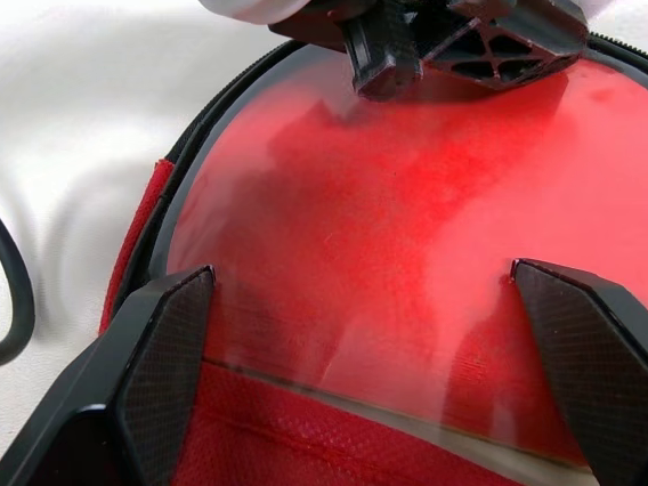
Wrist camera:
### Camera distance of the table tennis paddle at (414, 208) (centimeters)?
Roughly 11.3 cm from the viewpoint.

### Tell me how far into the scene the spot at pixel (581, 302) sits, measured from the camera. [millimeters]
Estimated at 76 mm.

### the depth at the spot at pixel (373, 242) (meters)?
It's about 0.108 m away.

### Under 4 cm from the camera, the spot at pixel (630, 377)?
No

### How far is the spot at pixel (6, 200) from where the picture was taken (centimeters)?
The camera is 14.8 cm from the spot at pixel (6, 200).

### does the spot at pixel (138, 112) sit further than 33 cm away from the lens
No

